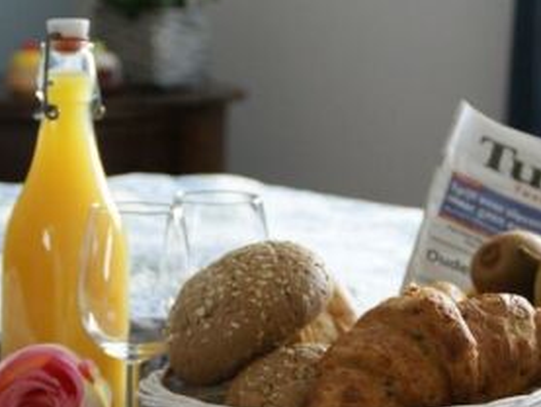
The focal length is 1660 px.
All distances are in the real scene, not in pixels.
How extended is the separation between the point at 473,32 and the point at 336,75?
1.16ft

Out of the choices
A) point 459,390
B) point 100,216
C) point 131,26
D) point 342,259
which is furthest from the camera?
point 131,26

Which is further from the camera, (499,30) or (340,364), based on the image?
(499,30)

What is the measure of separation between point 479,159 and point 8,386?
1.60 ft

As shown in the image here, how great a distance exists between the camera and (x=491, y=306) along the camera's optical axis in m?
0.89

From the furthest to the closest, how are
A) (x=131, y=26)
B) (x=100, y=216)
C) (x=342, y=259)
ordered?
1. (x=131, y=26)
2. (x=342, y=259)
3. (x=100, y=216)

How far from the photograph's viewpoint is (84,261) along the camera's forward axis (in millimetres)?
1027

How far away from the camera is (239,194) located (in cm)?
109

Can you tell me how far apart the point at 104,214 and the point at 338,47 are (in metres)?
2.43

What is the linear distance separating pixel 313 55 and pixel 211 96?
0.42 meters

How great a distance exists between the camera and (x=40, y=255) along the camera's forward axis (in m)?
1.12

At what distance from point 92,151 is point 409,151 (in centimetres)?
226

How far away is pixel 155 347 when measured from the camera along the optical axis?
1.04 metres

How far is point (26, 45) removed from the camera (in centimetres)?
338

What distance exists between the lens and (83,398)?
96 cm

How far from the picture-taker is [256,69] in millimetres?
3599

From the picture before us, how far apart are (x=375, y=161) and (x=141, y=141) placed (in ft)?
1.92

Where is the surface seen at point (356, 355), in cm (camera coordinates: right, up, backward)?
(4, -8, -86)

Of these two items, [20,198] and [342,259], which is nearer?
[20,198]

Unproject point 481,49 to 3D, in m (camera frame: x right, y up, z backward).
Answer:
(0.41, 0.30, -3.24)

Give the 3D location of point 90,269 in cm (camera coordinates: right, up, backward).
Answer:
(-11, -4, -103)

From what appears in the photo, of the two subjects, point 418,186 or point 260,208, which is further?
point 418,186

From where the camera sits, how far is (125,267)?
109 centimetres
